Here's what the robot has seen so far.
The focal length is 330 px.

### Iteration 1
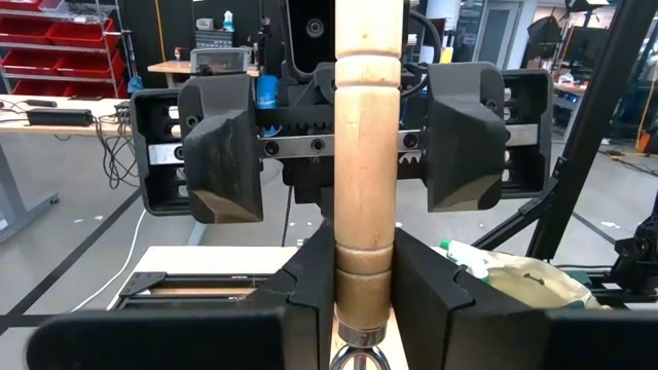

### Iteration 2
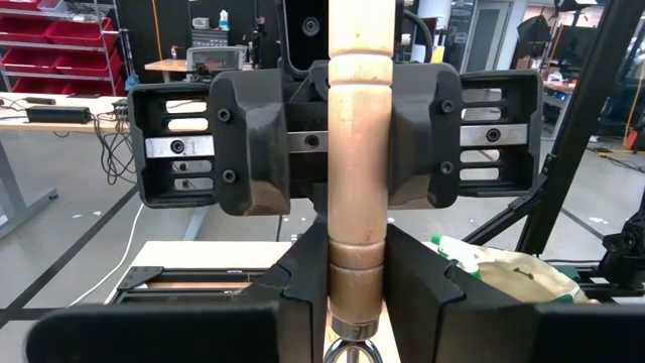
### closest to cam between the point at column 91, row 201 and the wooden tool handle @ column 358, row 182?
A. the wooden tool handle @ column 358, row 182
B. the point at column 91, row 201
A

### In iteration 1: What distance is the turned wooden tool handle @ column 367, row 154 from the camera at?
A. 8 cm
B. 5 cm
A

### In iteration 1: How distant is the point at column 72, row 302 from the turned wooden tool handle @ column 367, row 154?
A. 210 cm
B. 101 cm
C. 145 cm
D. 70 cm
A

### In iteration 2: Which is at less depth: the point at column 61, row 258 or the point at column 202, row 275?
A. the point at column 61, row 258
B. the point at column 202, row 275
B

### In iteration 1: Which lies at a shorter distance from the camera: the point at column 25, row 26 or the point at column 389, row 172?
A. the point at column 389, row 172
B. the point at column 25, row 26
A

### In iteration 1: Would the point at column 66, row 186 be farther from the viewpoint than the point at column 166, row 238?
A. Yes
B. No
A

